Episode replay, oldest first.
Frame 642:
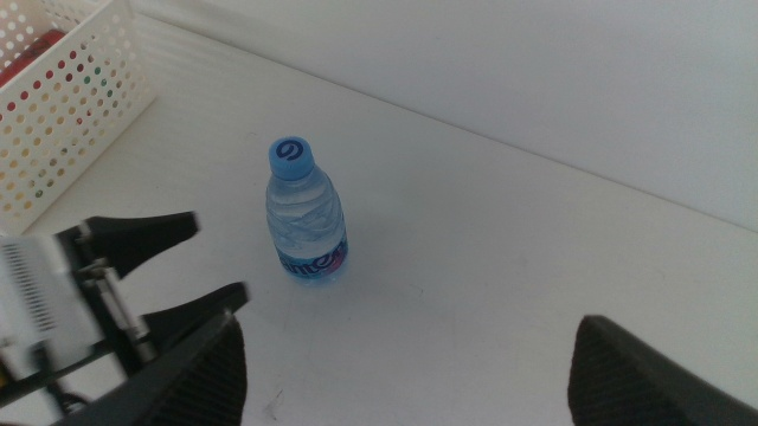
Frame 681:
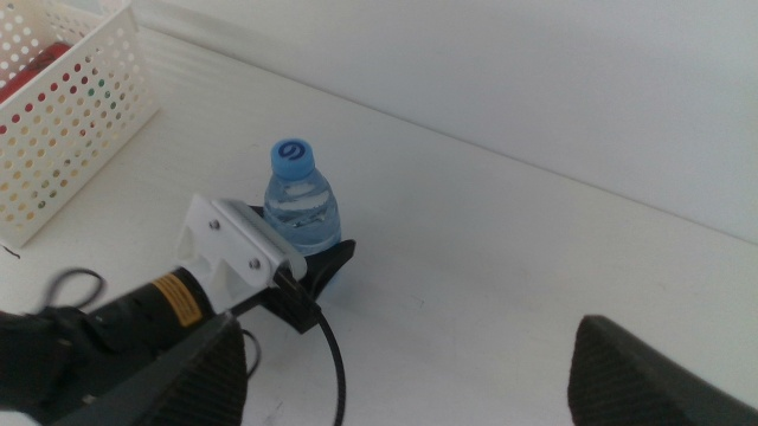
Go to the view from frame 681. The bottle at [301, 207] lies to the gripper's left.
